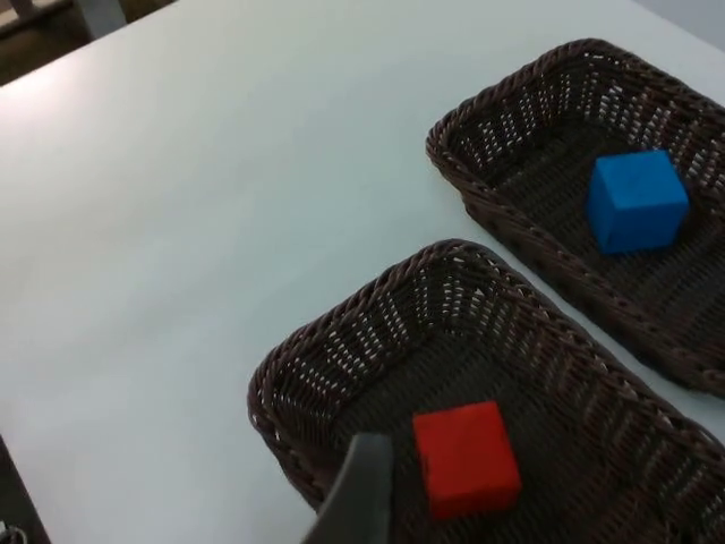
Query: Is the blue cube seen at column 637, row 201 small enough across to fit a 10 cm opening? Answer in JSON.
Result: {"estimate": true}
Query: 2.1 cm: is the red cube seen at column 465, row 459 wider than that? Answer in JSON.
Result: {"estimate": true}
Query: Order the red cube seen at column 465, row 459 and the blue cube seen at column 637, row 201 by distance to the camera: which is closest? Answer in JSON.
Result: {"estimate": "red cube"}
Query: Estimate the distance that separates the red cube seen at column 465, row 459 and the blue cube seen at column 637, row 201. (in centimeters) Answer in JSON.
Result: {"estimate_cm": 22}
